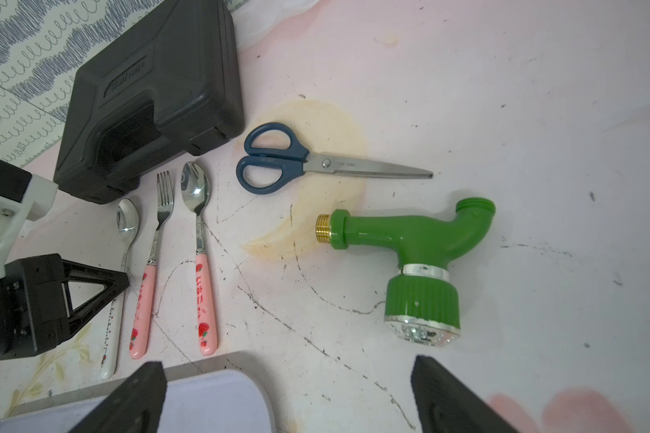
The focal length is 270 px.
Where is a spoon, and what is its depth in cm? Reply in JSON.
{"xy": [196, 191], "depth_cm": 27.7}
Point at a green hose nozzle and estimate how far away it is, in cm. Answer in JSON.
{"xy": [427, 242], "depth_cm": 16.1}
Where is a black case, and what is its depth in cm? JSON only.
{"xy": [156, 103], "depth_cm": 26.3}
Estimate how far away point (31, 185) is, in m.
0.24
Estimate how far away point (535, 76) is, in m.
0.18
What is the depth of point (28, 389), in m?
0.32
